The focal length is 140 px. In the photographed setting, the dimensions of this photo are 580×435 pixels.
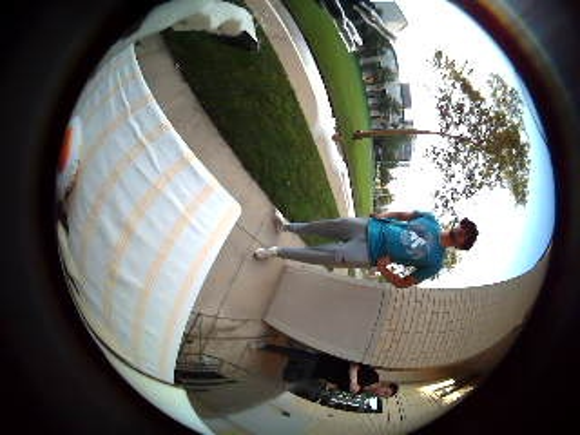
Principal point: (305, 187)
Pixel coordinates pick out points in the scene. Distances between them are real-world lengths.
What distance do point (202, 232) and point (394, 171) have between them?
23.913 ft

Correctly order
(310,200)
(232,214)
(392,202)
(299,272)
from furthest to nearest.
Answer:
(392,202) > (310,200) > (299,272) > (232,214)

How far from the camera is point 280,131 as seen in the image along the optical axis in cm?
146.8

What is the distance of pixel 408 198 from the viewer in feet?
18.503

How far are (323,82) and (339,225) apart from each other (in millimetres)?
3394

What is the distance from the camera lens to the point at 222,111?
0.861 metres

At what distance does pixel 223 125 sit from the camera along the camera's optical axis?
89.6 cm

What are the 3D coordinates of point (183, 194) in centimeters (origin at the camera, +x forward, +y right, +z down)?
(17.1, -18.5, -0.9)

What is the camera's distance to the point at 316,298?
4.131 ft

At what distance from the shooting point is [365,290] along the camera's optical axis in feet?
3.660

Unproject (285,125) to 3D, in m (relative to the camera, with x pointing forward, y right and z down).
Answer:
(1.545, -0.197, -0.924)

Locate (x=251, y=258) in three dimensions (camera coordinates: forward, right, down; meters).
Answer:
(1.185, -0.476, 0.547)

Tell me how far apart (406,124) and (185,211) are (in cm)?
677.2

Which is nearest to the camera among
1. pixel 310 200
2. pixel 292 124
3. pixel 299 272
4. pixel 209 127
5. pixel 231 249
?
pixel 209 127

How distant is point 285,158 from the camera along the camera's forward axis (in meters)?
1.575

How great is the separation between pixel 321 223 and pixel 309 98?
2.119 meters

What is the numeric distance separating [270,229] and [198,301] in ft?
3.206

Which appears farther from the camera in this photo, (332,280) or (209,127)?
(332,280)

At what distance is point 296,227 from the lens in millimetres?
1410

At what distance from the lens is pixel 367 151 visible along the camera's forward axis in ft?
17.244

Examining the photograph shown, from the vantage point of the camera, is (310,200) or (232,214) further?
(310,200)

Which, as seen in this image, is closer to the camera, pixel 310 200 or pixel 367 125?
pixel 310 200

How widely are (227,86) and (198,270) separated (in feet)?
4.465
